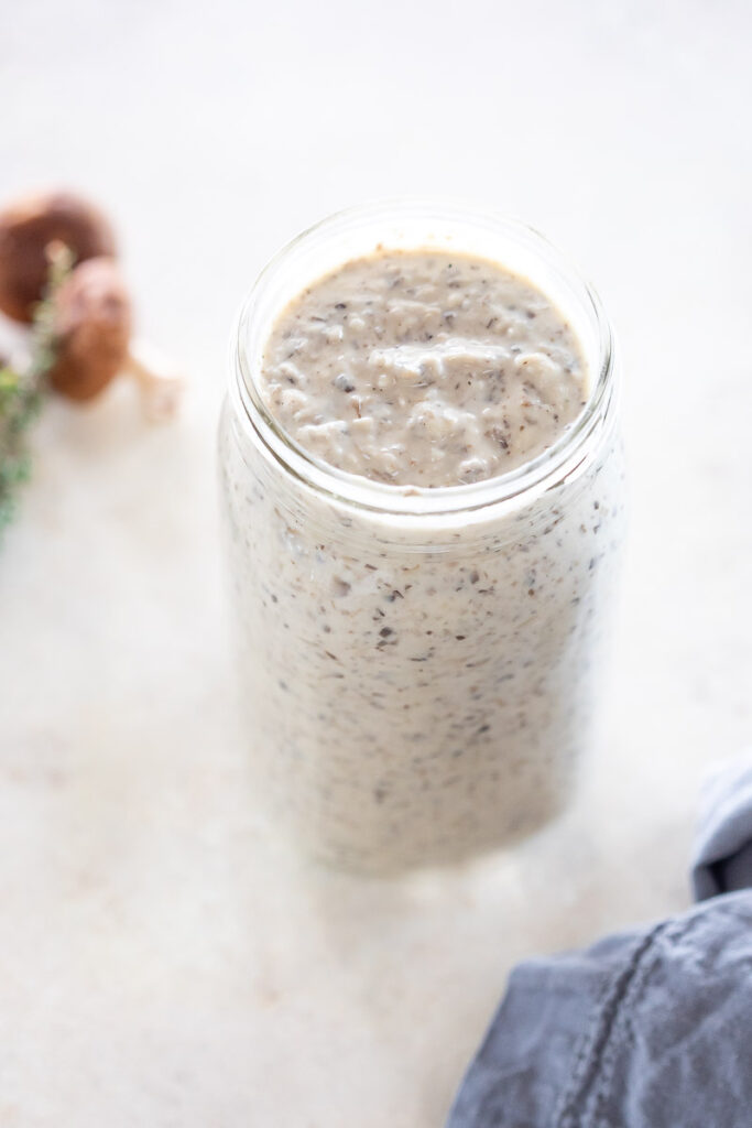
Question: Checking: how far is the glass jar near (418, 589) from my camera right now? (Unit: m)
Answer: 0.467 meters

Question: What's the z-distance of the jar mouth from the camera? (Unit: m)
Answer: 0.504 meters

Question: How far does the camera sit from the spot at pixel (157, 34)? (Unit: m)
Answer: 0.735 meters

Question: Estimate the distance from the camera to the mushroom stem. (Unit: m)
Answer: 0.638 meters

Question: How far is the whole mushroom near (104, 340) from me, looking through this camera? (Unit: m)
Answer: 0.619 meters

